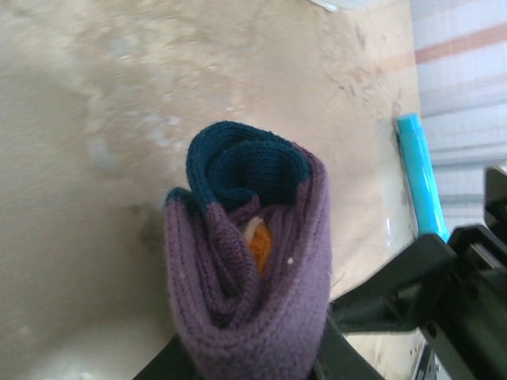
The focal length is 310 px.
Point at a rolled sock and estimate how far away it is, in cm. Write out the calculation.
Position in the image: (246, 262)
Opposite edges: (165, 250), (330, 250)
Size in pixels = 330 - 165 = 165 px
Physical size ≈ 3.9 cm
Distance = focal length · physical size / size in pixels = 310 · 3.9 / 165 = 7.3 cm
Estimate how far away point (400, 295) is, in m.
0.147
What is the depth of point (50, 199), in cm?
8.9
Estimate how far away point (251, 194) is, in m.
0.092
